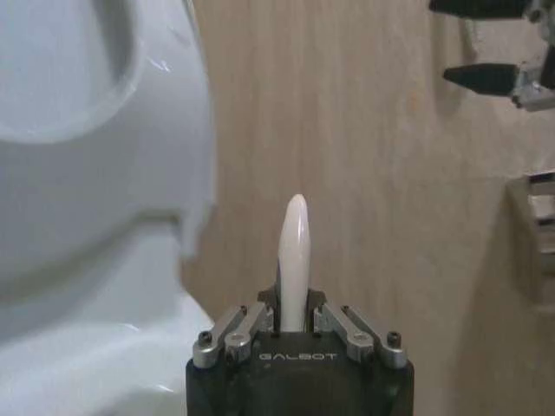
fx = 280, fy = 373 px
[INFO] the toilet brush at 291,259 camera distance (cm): 17.8
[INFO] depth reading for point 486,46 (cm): 39.6
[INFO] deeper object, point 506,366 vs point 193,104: point 506,366
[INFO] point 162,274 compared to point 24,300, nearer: point 24,300
